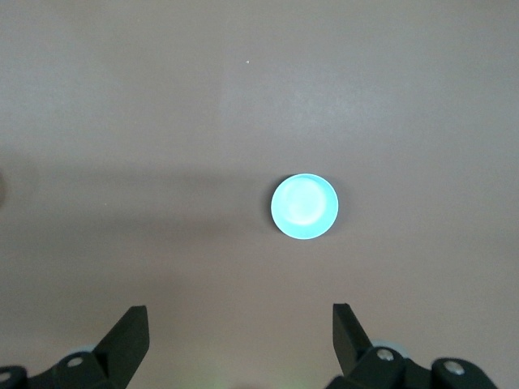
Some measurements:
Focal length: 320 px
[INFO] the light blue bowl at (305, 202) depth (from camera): 59cm
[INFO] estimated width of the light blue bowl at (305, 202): 12cm
